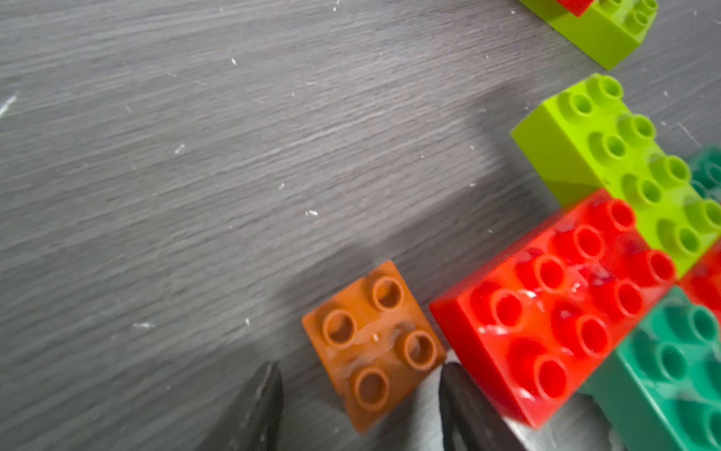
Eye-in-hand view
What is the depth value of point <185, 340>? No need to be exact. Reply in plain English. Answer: Point <185, 340> sits about 10 centimetres away.
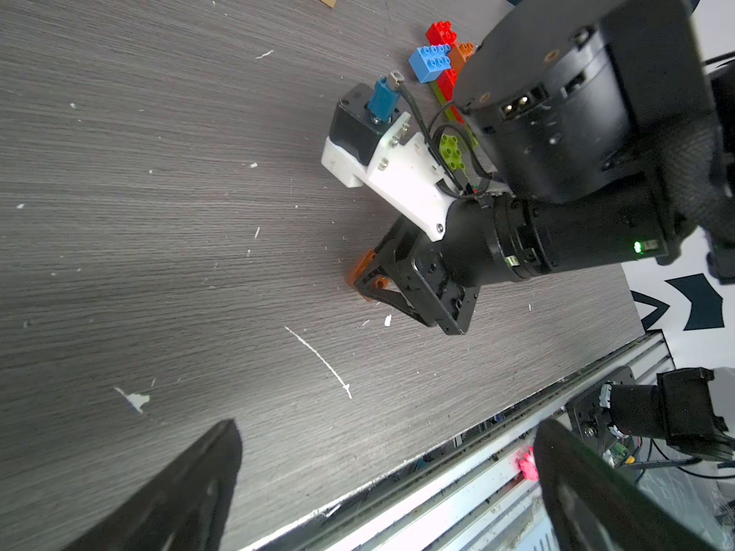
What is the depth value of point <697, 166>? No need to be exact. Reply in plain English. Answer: Point <697, 166> sits about 10 centimetres away.
